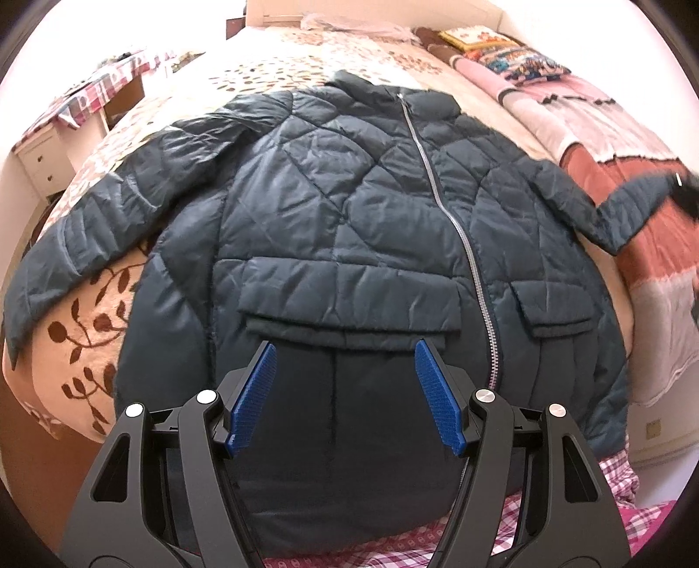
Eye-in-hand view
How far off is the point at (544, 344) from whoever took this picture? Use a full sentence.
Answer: The estimated depth of the point at (544, 344) from the camera is 17.7 cm.
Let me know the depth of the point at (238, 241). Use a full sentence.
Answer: Relative to the camera, the point at (238, 241) sits at a depth of 16.7 cm.
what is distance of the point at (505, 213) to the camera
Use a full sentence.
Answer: The z-distance from the camera to the point at (505, 213) is 25.4 cm.
